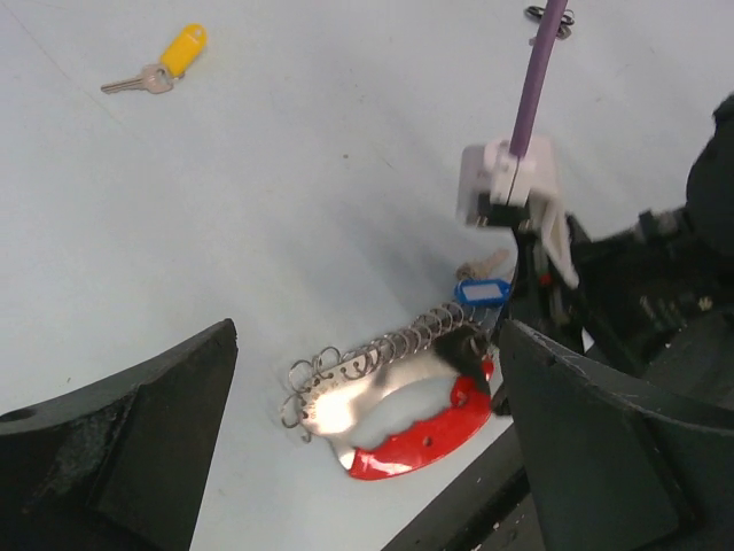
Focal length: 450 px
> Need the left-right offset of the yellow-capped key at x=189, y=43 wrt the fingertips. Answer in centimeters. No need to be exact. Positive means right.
-14
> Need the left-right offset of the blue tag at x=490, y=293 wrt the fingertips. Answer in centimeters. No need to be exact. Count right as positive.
10
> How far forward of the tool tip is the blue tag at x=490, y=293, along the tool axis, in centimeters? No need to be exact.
13
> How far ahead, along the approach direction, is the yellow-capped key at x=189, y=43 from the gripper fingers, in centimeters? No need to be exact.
29
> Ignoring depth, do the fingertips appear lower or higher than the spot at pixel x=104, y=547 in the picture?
higher
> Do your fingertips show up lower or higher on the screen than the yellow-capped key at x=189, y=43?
lower
